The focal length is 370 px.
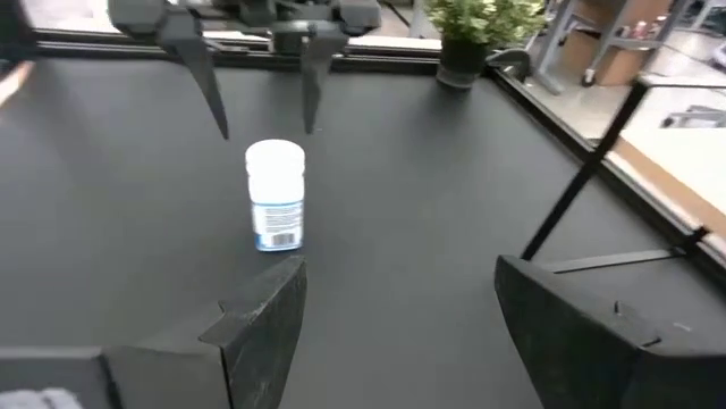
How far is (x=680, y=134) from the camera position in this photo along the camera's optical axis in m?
0.241

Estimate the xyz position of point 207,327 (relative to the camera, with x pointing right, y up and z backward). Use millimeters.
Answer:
(-27, -21, -63)

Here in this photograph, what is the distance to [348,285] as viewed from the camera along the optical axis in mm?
298

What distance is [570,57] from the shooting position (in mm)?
3356

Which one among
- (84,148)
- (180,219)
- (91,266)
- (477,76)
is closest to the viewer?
(91,266)

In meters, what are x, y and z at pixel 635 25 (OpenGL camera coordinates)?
(2.216, 1.475, -2.969)

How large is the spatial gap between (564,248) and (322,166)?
10.40 inches

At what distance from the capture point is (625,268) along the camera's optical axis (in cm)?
35.4

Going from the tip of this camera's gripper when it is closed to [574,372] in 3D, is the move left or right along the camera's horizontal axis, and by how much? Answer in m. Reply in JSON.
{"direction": "right", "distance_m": 0.030}

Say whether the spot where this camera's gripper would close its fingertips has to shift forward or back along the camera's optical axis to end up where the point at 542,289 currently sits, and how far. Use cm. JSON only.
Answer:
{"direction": "back", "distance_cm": 2.8}

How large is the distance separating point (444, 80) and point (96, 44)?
0.532 m

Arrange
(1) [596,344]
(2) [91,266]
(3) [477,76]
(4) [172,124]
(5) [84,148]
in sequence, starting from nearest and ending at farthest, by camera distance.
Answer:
(1) [596,344]
(2) [91,266]
(5) [84,148]
(4) [172,124]
(3) [477,76]

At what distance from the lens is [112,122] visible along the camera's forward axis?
0.416 meters

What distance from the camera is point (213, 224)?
1.069 feet

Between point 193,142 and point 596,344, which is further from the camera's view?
point 193,142

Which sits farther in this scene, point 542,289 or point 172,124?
point 172,124

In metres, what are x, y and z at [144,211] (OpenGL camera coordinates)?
(-0.196, -0.005, -0.325)

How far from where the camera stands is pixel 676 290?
0.343 meters

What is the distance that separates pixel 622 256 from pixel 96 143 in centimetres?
55.5

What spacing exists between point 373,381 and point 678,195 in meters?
0.211

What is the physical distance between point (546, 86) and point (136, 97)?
3.250m

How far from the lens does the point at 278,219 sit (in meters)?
0.286

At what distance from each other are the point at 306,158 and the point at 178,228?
0.513 feet

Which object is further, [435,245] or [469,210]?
[469,210]

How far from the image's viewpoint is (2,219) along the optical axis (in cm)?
29.9

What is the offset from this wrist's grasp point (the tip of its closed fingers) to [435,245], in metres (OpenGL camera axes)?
(0.055, -0.018, -0.234)

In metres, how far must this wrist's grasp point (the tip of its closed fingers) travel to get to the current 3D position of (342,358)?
0.169
